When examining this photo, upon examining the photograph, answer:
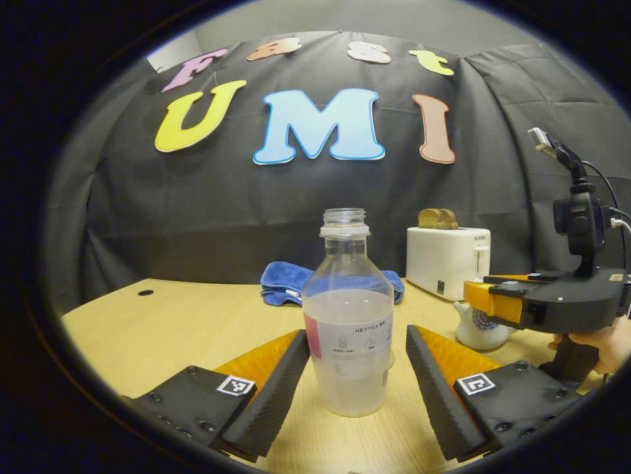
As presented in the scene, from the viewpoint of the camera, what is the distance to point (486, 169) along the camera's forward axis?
18.56 inches

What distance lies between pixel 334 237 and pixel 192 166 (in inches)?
26.72

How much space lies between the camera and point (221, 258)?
0.594m

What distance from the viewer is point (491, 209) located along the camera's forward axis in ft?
1.550

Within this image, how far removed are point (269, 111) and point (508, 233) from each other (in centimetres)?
88.4

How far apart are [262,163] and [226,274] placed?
38.7 cm

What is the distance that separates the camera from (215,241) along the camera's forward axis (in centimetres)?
58.9

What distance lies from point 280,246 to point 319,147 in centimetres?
33.8

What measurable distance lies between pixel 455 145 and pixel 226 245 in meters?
0.807

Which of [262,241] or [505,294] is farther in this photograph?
[262,241]

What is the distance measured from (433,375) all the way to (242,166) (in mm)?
653

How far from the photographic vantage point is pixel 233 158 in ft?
1.878

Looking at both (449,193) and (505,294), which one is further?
(449,193)

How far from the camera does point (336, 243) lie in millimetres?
127

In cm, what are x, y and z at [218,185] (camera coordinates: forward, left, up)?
(57.8, 30.1, 17.6)

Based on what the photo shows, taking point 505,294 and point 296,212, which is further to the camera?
point 296,212

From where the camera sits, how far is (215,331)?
12.61 inches

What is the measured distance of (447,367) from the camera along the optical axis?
7.0 cm

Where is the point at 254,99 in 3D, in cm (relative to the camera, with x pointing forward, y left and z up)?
(56.4, 24.0, 53.7)

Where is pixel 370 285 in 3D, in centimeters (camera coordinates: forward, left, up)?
(11.7, -3.2, -3.2)

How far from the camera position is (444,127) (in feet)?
1.727
